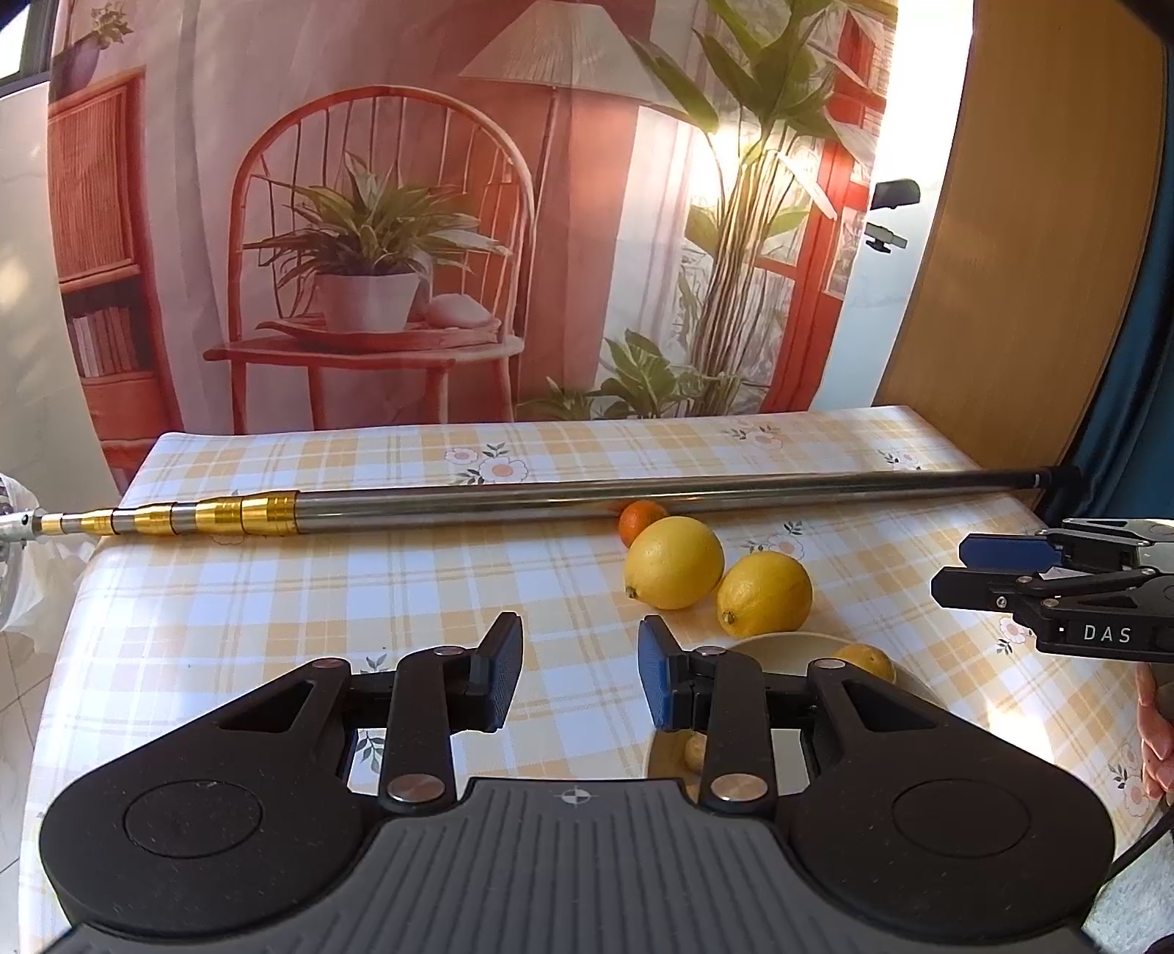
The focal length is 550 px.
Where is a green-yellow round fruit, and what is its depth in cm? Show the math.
Position in the image: (674, 564)
Endpoints: (625, 562), (723, 562)
Span in the image = 723 - 625 = 98 px
Real span ≈ 5.9 cm
Depth = focal length * real span / span in the image = 550 * 5.9 / 98 = 33.1 cm
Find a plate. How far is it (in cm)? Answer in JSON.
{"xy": [789, 654], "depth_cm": 29.2}
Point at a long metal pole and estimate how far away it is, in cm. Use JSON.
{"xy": [385, 508], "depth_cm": 34.8}
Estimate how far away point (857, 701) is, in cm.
8.5
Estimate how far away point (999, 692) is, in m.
0.29
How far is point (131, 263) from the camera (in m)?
0.52
